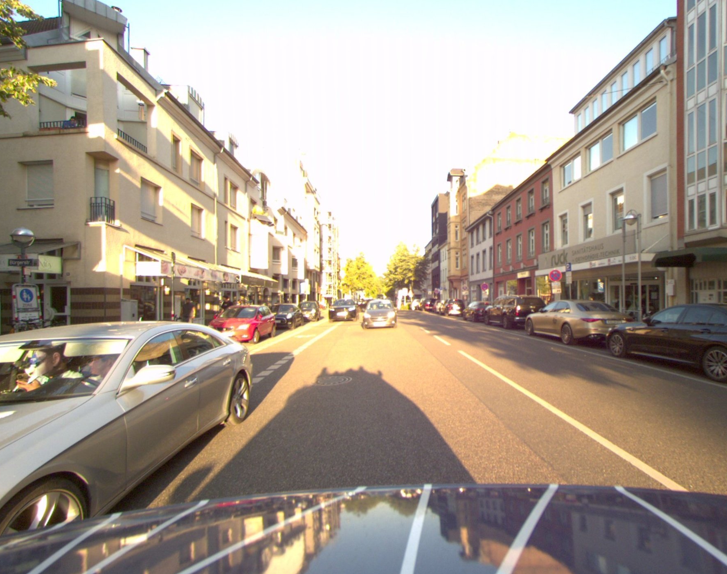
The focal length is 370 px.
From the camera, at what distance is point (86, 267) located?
1465cm

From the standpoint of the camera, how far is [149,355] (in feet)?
12.2

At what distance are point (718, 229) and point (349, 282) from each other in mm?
48138

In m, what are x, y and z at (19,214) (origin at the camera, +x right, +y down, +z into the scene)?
(-11.77, -2.51, 15.54)

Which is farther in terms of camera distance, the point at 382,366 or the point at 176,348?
the point at 382,366

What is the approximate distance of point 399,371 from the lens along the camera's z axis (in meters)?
8.22

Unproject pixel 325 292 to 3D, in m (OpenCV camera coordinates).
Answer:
(-5.66, 1.03, 64.57)

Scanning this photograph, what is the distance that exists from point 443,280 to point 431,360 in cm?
5232

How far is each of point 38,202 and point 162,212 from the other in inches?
148

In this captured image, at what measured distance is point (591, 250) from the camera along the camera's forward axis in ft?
49.4

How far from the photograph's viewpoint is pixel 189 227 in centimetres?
2039

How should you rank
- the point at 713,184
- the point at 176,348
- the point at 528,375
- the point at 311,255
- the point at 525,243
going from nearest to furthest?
the point at 176,348 → the point at 528,375 → the point at 713,184 → the point at 525,243 → the point at 311,255

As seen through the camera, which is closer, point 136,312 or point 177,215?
point 136,312

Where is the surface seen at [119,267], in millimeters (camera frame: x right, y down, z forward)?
(-8315, -643, 14865)

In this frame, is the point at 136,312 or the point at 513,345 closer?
the point at 513,345

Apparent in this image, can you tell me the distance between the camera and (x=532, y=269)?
2403cm

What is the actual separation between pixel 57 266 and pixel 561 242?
74.3 feet

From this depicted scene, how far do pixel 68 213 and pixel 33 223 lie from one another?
144cm

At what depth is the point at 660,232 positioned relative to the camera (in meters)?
12.4

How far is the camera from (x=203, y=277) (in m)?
18.6

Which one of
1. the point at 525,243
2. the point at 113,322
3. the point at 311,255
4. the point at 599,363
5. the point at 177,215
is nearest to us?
the point at 599,363

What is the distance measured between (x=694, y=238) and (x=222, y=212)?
23.6 meters

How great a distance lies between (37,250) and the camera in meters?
14.5
